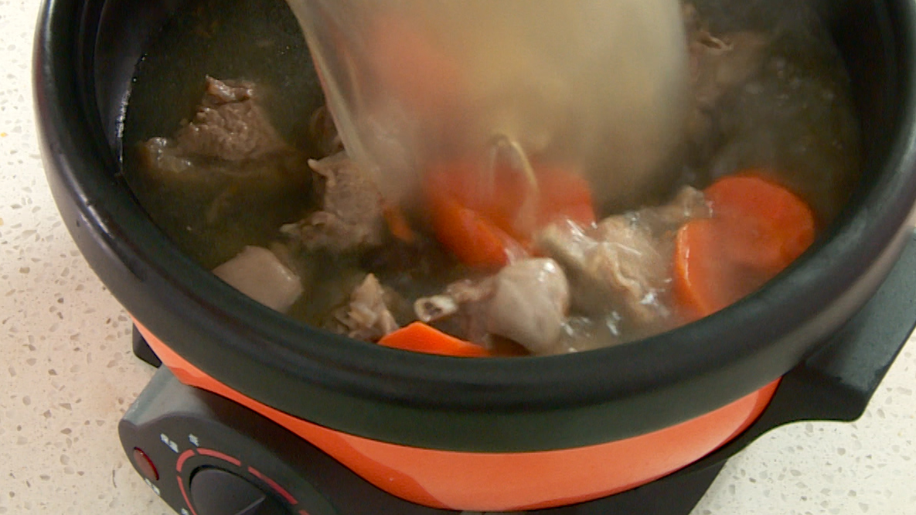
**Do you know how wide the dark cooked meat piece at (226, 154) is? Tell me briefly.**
About 4.5 cm across.

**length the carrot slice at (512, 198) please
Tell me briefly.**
5.3 cm, roughly.

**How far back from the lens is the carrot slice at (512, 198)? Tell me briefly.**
I'd estimate 55.0 cm.

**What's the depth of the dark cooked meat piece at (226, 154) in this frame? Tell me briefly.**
Approximately 55.9 cm.

